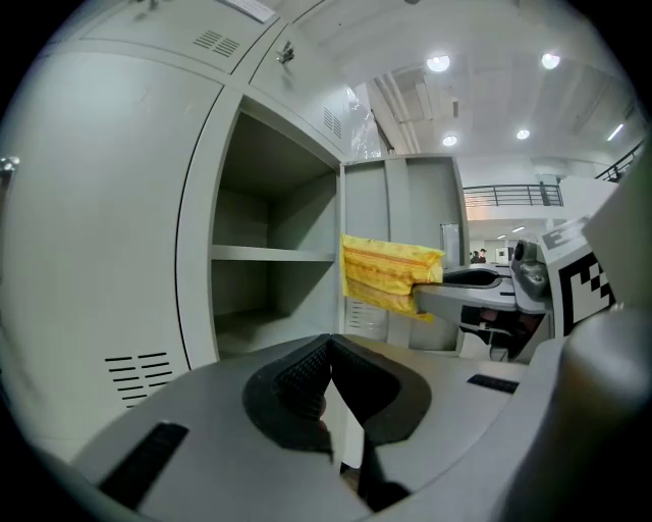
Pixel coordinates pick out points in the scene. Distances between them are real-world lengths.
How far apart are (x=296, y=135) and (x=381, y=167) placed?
18.6 centimetres

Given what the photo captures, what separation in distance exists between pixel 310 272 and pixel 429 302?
0.35 metres

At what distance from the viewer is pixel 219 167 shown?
0.14 m

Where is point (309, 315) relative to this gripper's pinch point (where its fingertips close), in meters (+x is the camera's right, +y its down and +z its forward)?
(-0.064, 0.114, 0.341)

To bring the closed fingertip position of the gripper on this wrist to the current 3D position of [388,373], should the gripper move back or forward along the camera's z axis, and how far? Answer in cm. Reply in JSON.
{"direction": "back", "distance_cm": 5.4}

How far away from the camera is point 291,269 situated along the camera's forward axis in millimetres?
502

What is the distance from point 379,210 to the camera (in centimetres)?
30.1

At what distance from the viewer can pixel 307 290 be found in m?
0.46

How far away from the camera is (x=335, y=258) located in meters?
0.39

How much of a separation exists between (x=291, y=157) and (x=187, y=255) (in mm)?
288

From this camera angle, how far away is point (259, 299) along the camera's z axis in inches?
23.03

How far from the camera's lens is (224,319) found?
42.8cm

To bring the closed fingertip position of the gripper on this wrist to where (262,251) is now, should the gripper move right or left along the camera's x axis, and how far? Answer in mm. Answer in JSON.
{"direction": "left", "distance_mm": 111}

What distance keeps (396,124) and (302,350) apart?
571.5 centimetres

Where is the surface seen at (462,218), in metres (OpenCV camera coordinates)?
(0.260, -0.081, 0.236)

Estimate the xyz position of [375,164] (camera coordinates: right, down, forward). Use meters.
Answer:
(0.105, -0.211, 0.298)

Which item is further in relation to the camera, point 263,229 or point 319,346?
point 263,229

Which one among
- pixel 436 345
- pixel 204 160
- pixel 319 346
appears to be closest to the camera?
pixel 319 346

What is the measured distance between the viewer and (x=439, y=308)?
119 millimetres

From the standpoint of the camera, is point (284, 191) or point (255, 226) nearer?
point (284, 191)

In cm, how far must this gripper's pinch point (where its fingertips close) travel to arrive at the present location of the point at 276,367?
5.7

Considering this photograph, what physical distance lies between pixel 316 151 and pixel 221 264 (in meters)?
0.46

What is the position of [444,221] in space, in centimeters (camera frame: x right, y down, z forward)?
(22.8, -7.6, 25.3)

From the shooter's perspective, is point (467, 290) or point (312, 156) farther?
point (312, 156)

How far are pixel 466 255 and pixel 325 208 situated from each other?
34.7cm

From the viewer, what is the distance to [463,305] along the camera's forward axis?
3.89 inches

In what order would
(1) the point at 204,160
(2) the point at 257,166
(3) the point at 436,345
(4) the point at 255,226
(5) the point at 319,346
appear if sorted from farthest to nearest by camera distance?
1. (4) the point at 255,226
2. (2) the point at 257,166
3. (3) the point at 436,345
4. (1) the point at 204,160
5. (5) the point at 319,346
